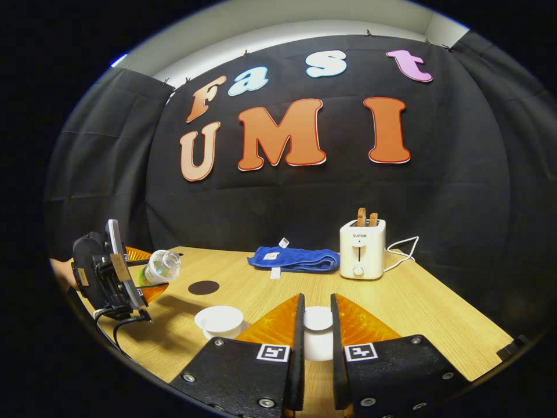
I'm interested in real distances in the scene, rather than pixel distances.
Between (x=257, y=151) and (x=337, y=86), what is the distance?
1.504ft

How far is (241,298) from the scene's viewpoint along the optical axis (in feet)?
1.345

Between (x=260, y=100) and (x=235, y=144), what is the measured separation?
26.2 centimetres

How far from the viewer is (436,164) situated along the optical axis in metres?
0.453

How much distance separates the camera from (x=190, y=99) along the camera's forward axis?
960mm

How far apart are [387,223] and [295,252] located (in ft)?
1.196

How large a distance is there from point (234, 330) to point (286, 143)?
684mm

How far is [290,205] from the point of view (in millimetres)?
723

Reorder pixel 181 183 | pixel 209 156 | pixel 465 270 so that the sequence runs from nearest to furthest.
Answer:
pixel 465 270 < pixel 209 156 < pixel 181 183

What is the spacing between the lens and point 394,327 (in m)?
0.208

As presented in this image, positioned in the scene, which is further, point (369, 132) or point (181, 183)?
point (181, 183)

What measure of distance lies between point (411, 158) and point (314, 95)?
47.9 centimetres

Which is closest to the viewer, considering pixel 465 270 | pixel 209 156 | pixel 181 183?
pixel 465 270

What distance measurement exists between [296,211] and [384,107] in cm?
57.2

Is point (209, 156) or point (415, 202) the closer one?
point (415, 202)

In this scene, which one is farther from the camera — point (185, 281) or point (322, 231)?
point (322, 231)

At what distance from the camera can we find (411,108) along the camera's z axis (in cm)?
45.8

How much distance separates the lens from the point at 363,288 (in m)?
0.383

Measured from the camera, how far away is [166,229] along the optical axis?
39.45 inches

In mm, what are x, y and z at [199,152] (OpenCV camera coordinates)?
(-430, -332, 880)

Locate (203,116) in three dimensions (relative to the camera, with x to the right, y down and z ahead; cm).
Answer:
(-45.6, -59.0, 88.5)

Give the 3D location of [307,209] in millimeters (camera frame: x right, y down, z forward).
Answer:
(109, 4, 700)

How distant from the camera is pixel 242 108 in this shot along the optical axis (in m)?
0.773
